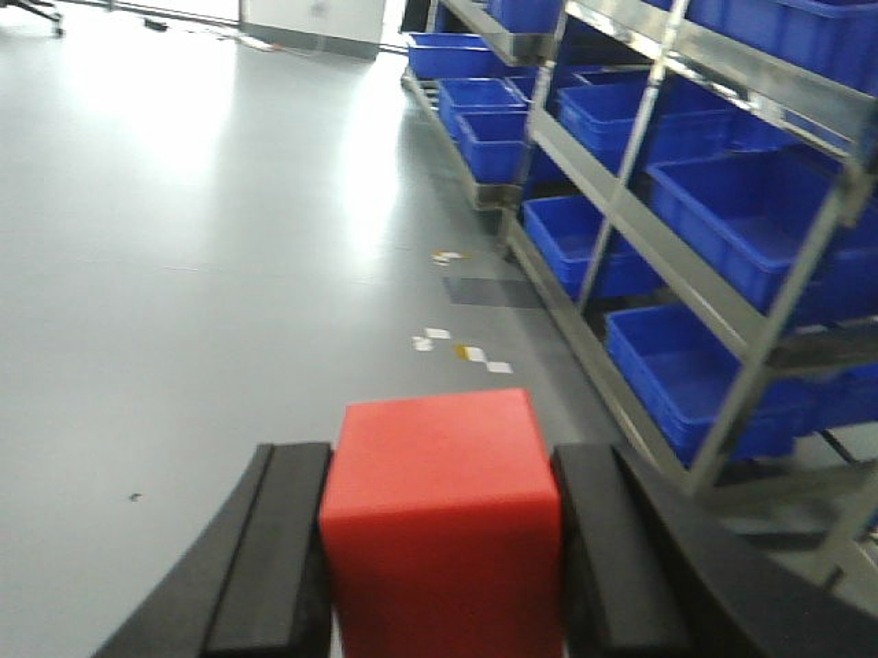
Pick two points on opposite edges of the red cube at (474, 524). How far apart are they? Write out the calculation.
Actual size ≈ 3.2 cm
Opposite edges: (321, 526), (559, 523)
Size in the image = √((559 - 321)² + (526 - 523)²) = 238 px
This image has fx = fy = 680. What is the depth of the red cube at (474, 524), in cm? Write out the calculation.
Distance from the camera = focal length · actual size / size in the image = 680 · 3.2 / 238 = 9.1 cm
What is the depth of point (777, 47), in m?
1.25
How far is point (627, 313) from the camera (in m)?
1.72
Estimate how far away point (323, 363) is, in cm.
179.8
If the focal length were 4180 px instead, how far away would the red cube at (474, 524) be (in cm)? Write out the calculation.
Distance from the camera = focal length · actual size / size in the image = 4180 · 3.2 / 238 = 56.2 cm
